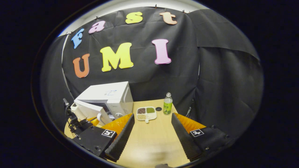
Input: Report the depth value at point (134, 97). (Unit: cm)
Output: 88.1 cm
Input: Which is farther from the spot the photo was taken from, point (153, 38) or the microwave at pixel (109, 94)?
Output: point (153, 38)
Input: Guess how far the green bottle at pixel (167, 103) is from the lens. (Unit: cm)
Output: 48.6 cm
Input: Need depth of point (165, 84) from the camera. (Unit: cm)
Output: 83.8 cm
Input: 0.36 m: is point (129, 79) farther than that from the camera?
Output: yes
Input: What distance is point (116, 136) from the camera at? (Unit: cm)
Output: 6.2 cm
